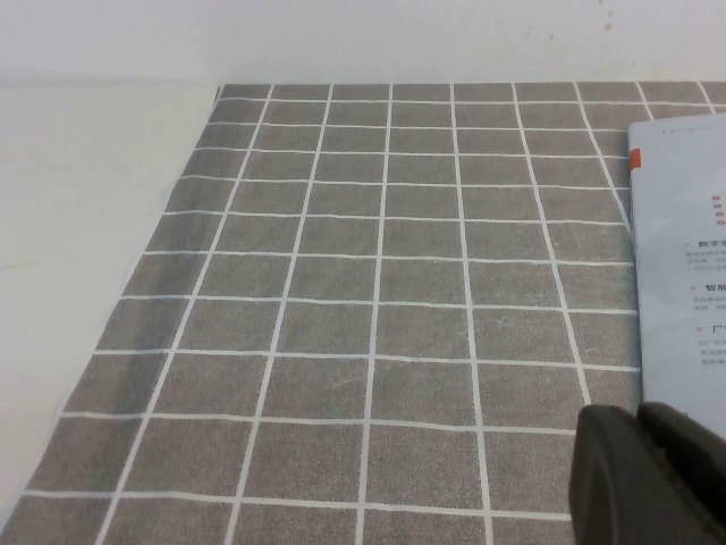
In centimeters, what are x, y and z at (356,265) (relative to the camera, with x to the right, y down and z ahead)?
(-0.1, -1.0, 40.9)

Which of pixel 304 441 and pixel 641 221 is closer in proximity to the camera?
pixel 304 441

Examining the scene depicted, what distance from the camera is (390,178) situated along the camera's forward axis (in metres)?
0.485

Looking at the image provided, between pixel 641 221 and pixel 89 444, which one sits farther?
pixel 641 221

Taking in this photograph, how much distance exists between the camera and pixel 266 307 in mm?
381

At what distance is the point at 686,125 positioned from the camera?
0.526m

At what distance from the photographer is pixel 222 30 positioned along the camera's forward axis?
0.584m

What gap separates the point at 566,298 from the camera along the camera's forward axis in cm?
38.3

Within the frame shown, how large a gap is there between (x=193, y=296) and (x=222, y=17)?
29.7 centimetres

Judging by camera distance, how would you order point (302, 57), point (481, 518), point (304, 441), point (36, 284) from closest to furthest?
point (481, 518) < point (304, 441) < point (36, 284) < point (302, 57)

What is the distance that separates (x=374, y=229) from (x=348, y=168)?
0.260 ft

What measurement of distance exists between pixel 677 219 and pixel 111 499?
0.364 metres

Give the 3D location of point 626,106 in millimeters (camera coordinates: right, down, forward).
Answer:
(219, -144, 566)

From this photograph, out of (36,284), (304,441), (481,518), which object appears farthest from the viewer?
(36,284)

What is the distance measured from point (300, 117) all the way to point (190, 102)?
9.9 centimetres

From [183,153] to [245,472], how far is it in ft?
0.964

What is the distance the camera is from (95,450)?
1.014 feet

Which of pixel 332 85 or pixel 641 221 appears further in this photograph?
pixel 332 85

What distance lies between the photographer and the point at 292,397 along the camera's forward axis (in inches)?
12.99

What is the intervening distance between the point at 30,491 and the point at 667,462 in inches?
10.97

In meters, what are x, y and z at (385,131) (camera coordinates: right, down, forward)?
(0.021, -0.119, 0.541)

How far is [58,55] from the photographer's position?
1.977 feet

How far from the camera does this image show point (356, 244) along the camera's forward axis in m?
0.425
